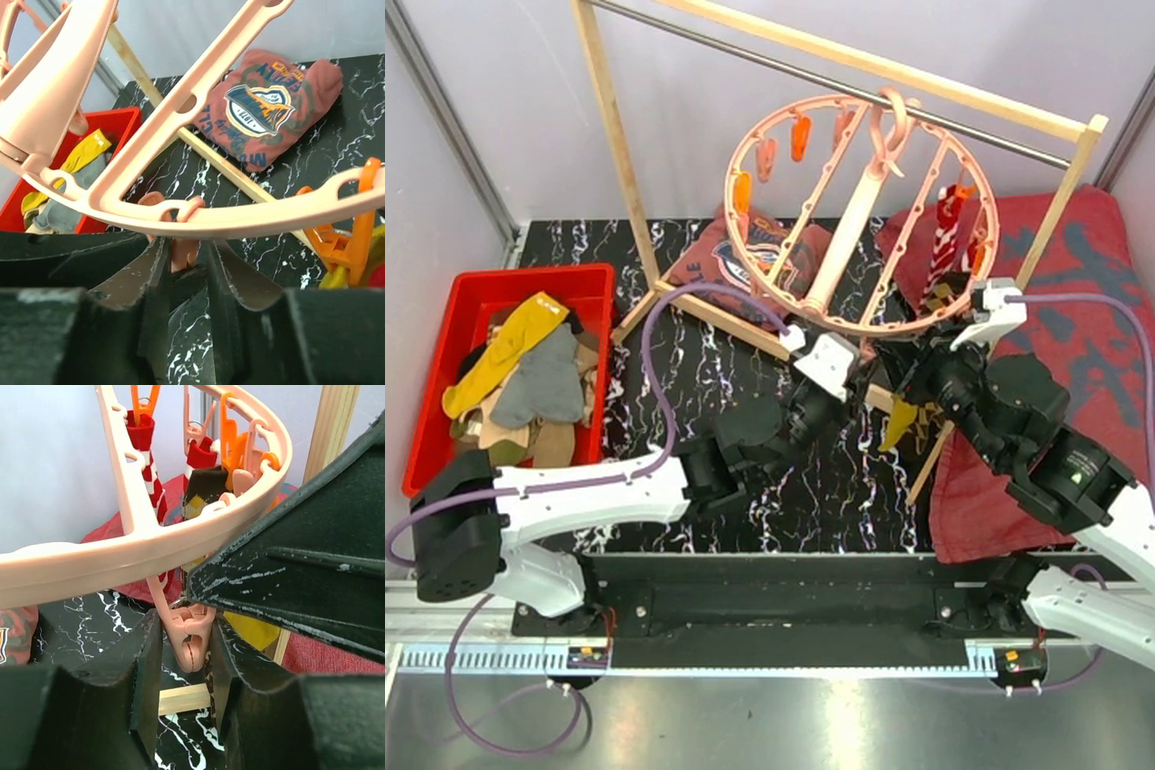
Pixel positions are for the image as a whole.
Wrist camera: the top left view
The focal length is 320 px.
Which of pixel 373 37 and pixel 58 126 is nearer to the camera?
pixel 58 126

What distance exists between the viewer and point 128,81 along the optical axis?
0.95 m

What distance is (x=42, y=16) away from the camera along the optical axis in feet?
2.53

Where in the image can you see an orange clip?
[350,241]

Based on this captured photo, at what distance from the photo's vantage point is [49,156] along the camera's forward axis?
0.513 ft

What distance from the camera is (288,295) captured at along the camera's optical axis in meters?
0.04

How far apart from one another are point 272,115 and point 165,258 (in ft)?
1.75

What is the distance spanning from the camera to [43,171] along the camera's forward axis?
15.4cm

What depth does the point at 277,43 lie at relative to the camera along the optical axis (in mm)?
656

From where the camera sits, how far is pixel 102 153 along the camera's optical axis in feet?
2.41

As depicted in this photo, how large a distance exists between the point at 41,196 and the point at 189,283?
694 millimetres

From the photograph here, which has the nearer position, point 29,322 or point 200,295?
point 29,322

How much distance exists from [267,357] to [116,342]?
0.03 meters

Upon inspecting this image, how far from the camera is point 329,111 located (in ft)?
1.87

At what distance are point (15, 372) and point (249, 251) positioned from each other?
0.48m

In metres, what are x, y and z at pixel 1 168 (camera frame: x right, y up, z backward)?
(-0.456, 0.058, -0.744)

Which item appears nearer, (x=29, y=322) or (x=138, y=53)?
(x=29, y=322)

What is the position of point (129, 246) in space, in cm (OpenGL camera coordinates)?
(-3.3, -2.8, -16.3)
